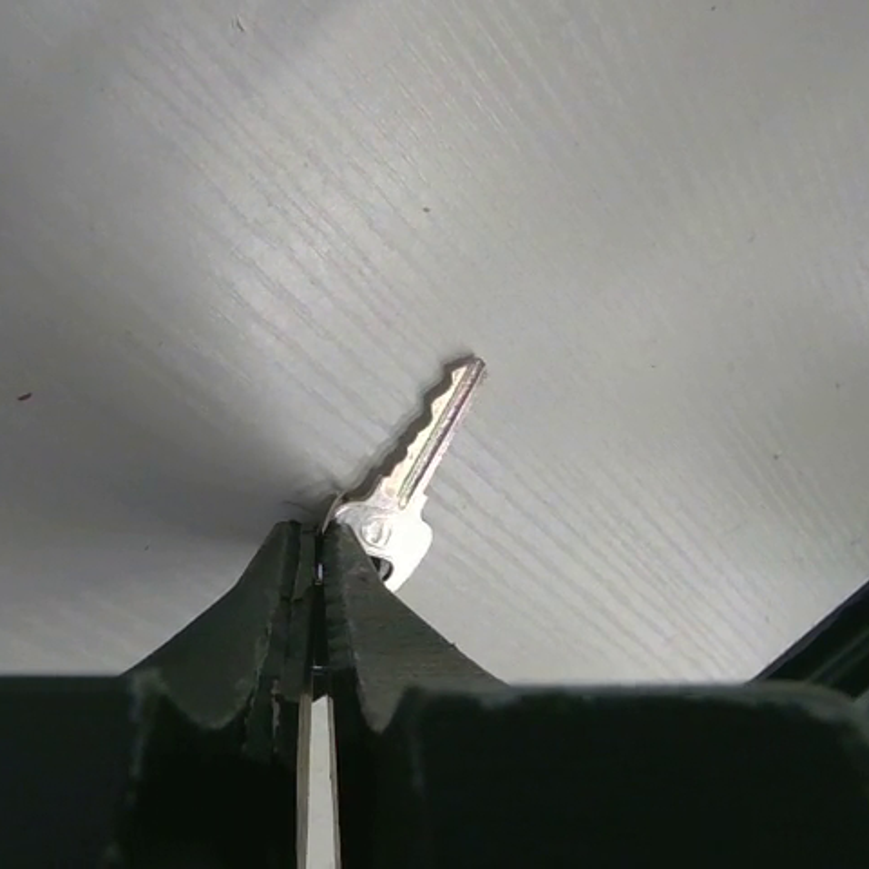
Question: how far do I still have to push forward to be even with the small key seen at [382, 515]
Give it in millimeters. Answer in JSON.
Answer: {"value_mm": 5}

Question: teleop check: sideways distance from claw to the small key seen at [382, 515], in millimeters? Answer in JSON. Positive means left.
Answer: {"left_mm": -12}

